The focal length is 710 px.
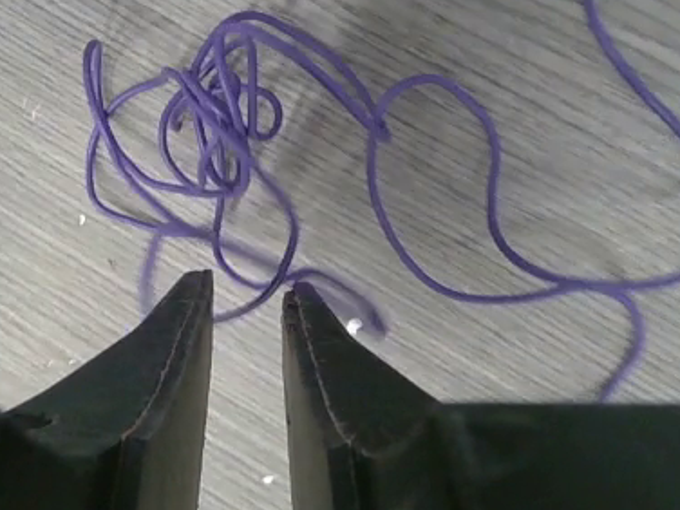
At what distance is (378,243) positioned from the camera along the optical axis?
176 mm

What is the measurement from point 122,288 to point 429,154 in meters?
0.095

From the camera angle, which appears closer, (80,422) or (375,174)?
(80,422)

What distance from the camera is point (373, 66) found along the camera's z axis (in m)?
0.158

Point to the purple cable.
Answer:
[219, 127]

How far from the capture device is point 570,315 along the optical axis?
0.568ft

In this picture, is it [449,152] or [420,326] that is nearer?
[449,152]

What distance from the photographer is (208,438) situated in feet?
0.703

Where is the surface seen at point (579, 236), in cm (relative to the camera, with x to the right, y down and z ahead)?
(5.3, -0.5, 16.4)

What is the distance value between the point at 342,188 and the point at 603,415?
0.449 feet

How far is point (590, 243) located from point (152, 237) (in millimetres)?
109

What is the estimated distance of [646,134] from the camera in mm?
153

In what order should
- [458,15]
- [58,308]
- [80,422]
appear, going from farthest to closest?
[58,308] > [458,15] > [80,422]

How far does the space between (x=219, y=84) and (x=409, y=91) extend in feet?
0.149

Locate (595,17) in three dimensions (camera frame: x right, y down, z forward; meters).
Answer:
(0.051, -0.048, 0.145)

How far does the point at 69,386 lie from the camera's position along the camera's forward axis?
8.5 centimetres

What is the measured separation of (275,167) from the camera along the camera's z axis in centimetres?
17.3

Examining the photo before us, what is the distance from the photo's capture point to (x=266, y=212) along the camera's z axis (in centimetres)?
17.8
